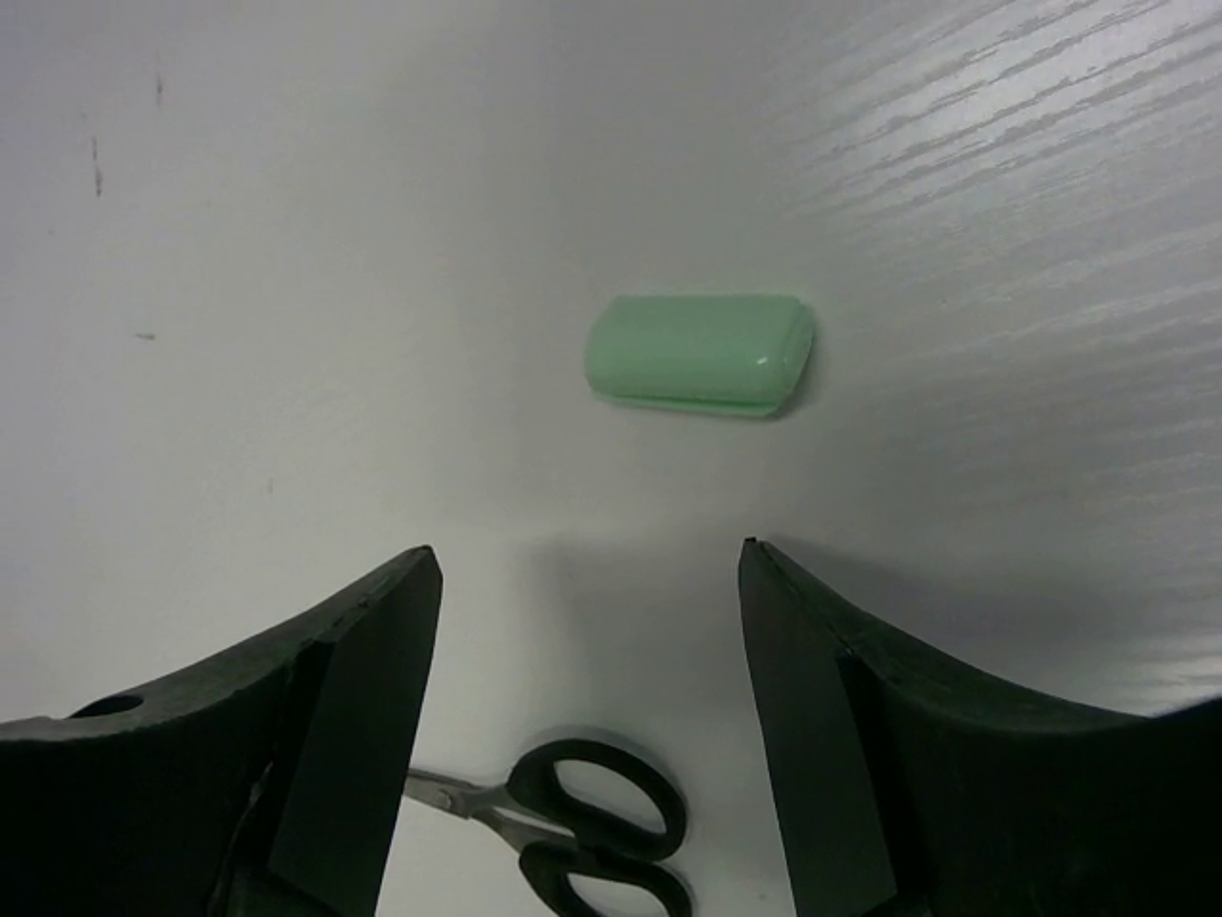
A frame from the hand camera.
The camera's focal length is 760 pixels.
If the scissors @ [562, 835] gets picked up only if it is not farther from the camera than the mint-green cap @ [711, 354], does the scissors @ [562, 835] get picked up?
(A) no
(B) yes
A
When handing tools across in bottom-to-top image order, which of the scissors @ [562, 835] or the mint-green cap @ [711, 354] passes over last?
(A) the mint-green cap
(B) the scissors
A
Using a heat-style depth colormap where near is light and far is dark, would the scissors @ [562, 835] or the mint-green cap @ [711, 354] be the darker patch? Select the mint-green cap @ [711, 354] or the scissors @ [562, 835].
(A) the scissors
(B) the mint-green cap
A
